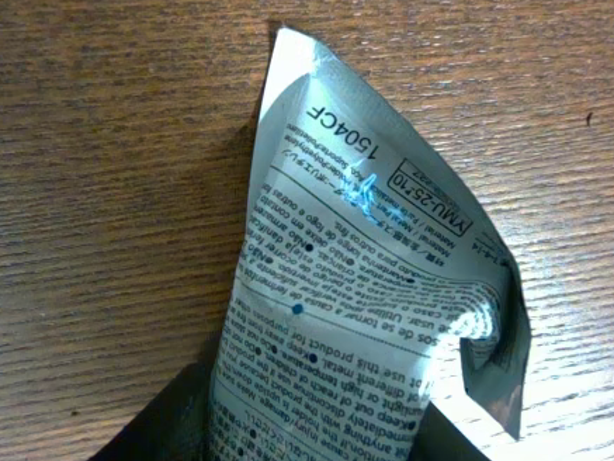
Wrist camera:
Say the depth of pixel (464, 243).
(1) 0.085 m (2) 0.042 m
(1) 0.085 m

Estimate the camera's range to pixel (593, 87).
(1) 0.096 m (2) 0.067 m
(1) 0.096 m

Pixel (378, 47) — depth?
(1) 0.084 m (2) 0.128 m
(1) 0.084 m

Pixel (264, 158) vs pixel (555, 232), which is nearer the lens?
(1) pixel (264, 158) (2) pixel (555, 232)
(1) pixel (264, 158)

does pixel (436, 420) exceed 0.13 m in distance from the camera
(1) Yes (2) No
(2) No

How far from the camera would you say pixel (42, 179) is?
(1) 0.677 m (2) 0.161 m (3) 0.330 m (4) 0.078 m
(4) 0.078 m

